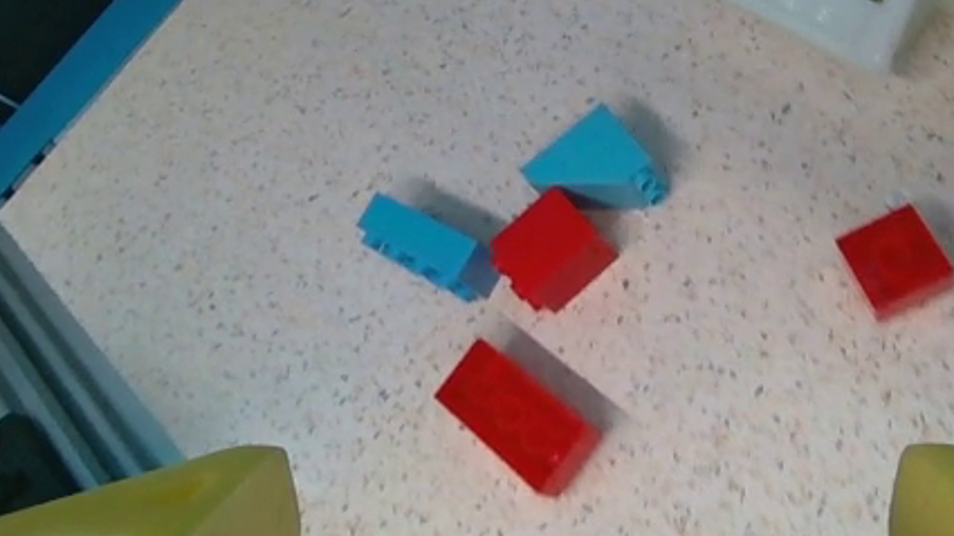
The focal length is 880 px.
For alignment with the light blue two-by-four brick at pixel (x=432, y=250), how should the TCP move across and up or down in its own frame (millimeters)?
left: 67 millimeters and down: 132 millimeters
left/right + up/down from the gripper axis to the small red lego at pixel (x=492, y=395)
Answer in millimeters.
left: 37 millimeters and down: 169 millimeters
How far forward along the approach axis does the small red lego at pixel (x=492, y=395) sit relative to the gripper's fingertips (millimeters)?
209 millimeters
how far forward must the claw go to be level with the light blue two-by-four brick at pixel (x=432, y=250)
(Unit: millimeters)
261 millimeters
